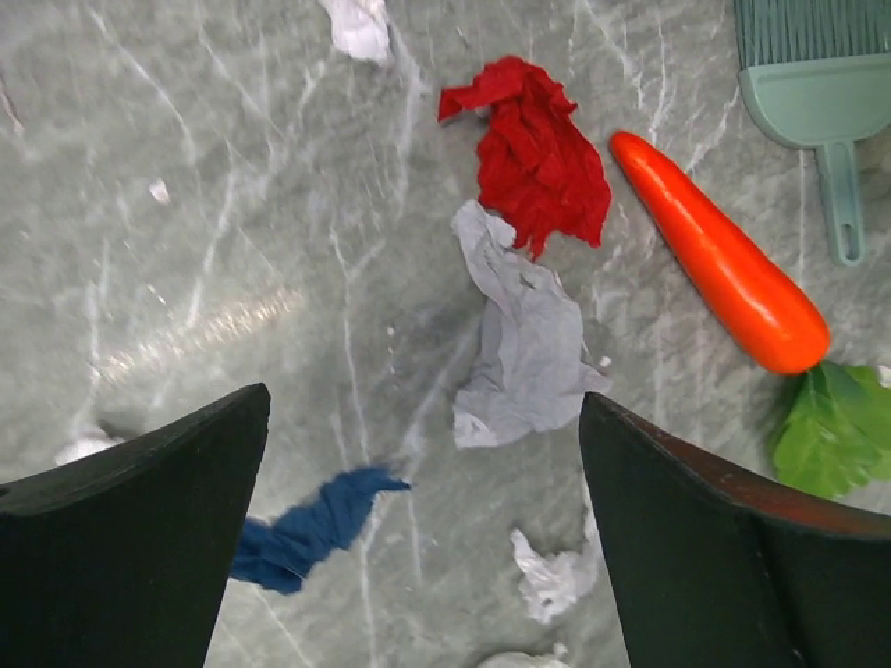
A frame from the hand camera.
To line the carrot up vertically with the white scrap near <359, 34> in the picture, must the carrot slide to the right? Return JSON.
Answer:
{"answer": "no"}
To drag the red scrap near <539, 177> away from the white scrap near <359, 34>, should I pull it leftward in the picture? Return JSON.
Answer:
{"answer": "no"}
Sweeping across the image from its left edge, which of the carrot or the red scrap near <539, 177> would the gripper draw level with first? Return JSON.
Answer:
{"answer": "the red scrap"}
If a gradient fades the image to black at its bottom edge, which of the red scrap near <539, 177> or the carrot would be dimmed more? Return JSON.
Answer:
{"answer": "the carrot"}
